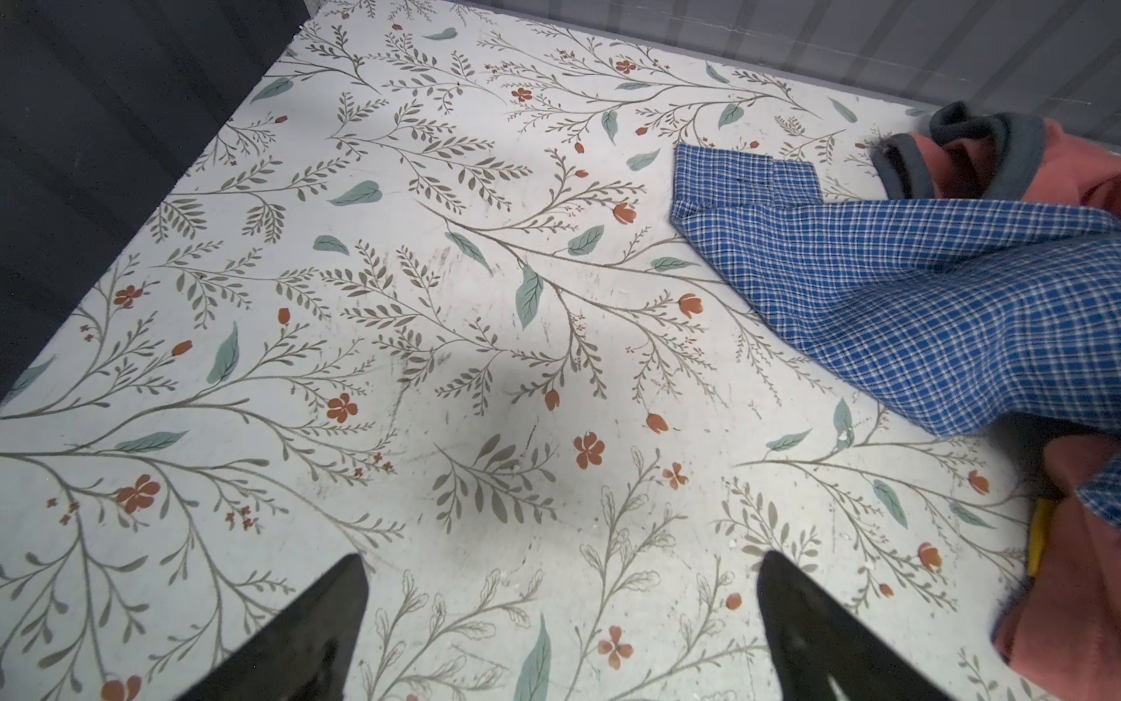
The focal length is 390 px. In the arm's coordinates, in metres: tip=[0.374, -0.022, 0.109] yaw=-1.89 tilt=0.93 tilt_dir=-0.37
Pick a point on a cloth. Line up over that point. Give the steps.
Cloth: at (1002, 156)
Where the gripper would land: (544, 570)
Gap right in the image ~ 0.277 m
Gap up in the image ~ 0.205 m
Image right, in the arm's axes = (cos(yaw), sin(yaw)) = (cos(-1.89), sin(-1.89)) = (-0.314, -0.949)
Image up, in the arm's axes = (-sin(yaw), cos(yaw)) = (0.949, -0.314)
Move = gap right * image right + gap up * image up = 0.277 * (-0.314, -0.949) + 0.205 * (0.949, -0.314) = (0.108, -0.327) m
New position = tip + move = (0.374, -0.022) + (0.108, -0.327) = (0.482, -0.349) m
Distance to move = sqrt(0.108**2 + (-0.327)**2) = 0.344 m
Lined up before moving (within 0.02 m)? 0.344 >= 0.02, so no
